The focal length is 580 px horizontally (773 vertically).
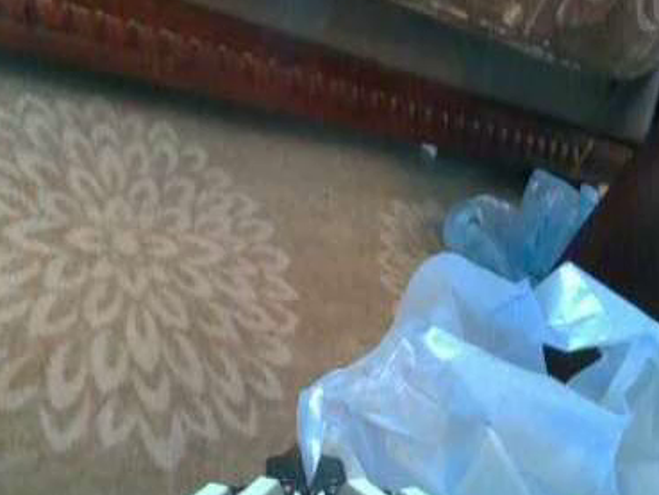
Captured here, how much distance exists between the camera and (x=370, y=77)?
2.964 ft

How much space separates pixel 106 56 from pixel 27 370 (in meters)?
0.316

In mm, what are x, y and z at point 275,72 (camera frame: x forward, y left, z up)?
(811, 76, 182)

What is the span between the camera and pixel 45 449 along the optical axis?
0.478m

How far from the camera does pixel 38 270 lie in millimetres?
580

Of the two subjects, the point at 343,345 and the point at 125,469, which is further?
the point at 343,345

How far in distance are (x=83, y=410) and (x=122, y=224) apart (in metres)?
0.212

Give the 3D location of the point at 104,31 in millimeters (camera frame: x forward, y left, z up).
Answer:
(675, 268, 193)

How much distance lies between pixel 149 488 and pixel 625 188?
0.573 meters

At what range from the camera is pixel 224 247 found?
74.4 cm

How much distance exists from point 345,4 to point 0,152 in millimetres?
467

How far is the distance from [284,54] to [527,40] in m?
0.360

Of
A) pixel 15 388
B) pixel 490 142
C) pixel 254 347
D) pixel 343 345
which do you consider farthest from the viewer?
pixel 490 142

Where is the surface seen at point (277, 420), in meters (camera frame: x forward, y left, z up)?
(0.623, 0.057, -0.140)

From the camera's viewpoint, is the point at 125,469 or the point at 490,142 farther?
the point at 490,142

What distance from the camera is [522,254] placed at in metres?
1.041

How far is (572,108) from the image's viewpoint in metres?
1.184

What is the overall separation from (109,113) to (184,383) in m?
0.348

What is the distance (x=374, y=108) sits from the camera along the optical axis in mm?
932

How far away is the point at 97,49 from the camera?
68.1 cm

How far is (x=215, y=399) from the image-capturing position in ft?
1.963

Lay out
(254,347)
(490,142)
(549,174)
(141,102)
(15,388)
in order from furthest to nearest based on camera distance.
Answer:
1. (549,174)
2. (490,142)
3. (141,102)
4. (254,347)
5. (15,388)

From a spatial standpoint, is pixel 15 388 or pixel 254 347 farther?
pixel 254 347
